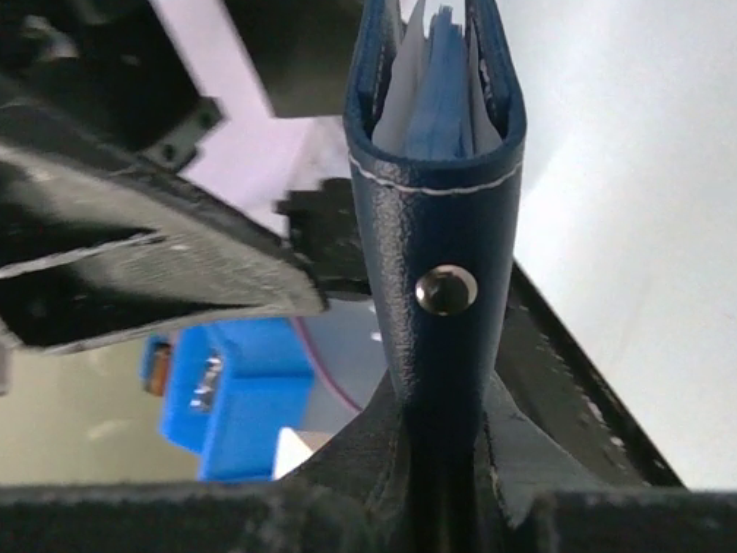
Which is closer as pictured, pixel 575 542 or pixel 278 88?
pixel 575 542

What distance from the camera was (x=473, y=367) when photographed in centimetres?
8.2

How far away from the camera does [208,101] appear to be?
8.73 inches

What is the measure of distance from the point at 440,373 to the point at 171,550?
0.170 ft

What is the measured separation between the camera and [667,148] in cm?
38.0

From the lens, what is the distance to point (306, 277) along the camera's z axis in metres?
0.129

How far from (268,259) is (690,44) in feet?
1.168

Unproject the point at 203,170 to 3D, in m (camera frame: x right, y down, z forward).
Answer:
(-0.198, -0.130, 0.808)

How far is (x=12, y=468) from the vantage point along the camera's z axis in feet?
4.755

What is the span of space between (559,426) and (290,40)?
33.3cm

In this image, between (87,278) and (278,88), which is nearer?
(87,278)

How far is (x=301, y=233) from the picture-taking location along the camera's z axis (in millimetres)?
469

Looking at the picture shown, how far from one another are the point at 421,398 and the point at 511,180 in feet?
0.115

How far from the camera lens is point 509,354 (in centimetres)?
48.2

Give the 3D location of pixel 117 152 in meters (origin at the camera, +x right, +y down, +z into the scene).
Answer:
(-0.049, -0.024, 0.131)

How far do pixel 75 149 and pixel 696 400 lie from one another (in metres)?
0.349

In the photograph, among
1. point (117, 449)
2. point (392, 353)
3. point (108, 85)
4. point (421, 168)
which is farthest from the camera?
point (117, 449)

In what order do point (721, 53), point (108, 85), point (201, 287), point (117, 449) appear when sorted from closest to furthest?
point (201, 287) → point (108, 85) → point (721, 53) → point (117, 449)

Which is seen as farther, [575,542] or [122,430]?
[122,430]

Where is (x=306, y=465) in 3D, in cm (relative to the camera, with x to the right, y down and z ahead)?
(-0.8, 2.5, 8.4)

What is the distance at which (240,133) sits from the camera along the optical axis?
2.596 feet

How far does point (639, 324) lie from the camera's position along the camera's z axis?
0.388m

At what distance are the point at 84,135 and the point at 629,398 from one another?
0.361 metres
